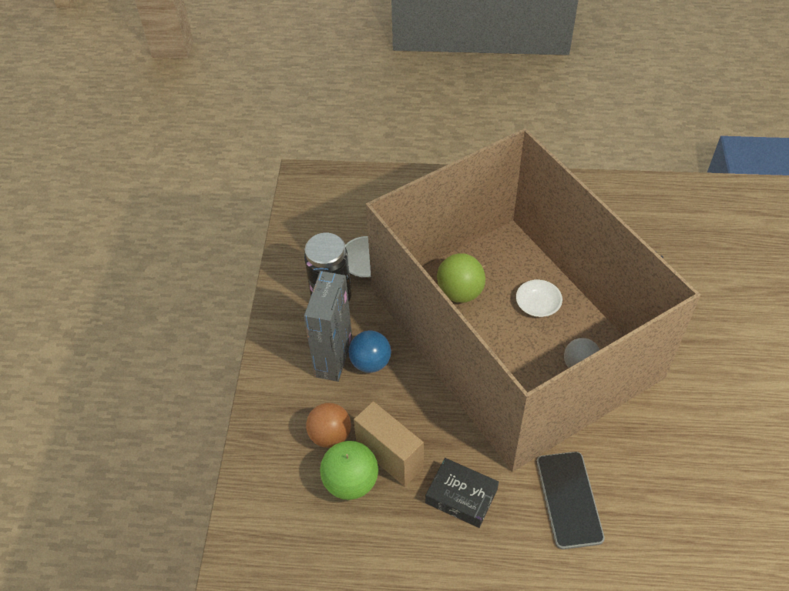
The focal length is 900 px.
the ball at [328, 425] observed depth: 130 cm
measured distance the phone at [569, 500] to the ball at [328, 425]: 36 cm
the surface at [78, 435]/the box at [328, 325] farther from lens: the surface at [78, 435]
camera depth of the bowl at [538, 298]: 150 cm
camera range gap the surface at [60, 252] over the surface at [682, 233]: 107 cm
